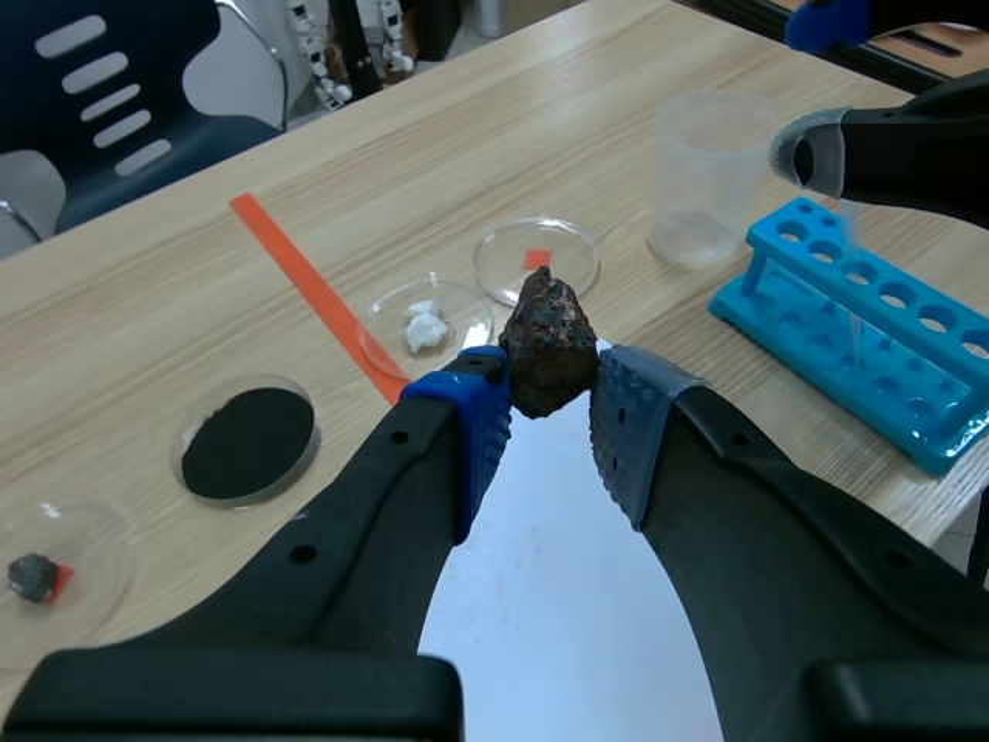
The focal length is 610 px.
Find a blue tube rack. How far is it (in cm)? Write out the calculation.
Position in the image: (915, 382)
Opposite edges: (822, 390), (907, 276)
Span in pixels = sqrt((907 - 822)**2 + (390 - 276)**2) = 142 px
True span ~ 7.6 cm
Depth = focal length * true span / span in pixels = 610 * 7.6 / 142 = 32.6 cm
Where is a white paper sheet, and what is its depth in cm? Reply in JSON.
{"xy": [558, 617], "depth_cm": 29.5}
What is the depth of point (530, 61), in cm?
62.1
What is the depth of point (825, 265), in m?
0.324
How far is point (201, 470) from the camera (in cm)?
35.3
